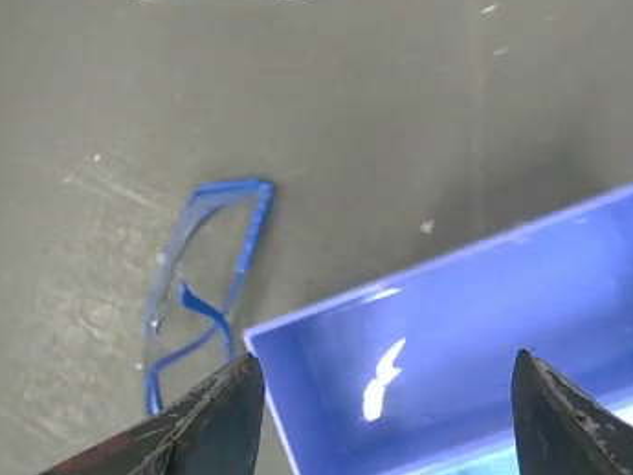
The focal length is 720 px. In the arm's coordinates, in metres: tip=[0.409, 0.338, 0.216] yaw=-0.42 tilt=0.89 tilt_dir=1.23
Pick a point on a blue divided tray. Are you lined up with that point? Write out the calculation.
Blue divided tray: pixel (388, 375)
Where the gripper would land if it went straight down: (431, 324)
Error right in the image ≈ -0.021 m
Error up in the image ≈ -0.025 m
Image right, in the arm's axes = (cos(yaw), sin(yaw)) = (cos(-0.42), sin(-0.42)) = (0.913, -0.408)
Image up, in the arm's axes = (-sin(yaw), cos(yaw)) = (0.408, 0.913)
Move = error right · image right + error up · image up = -0.021 · (0.913, -0.408) + (-0.025) · (0.408, 0.913) = (-0.029, -0.014) m
Target = tip + move = (0.409, 0.338) + (-0.029, -0.014) = (0.380, 0.324) m
Distance to move = √((-0.029)² + (-0.014)²) = 0.032 m
Lined up (within 0.02 m)? 0.032 ≥ 0.02, so no
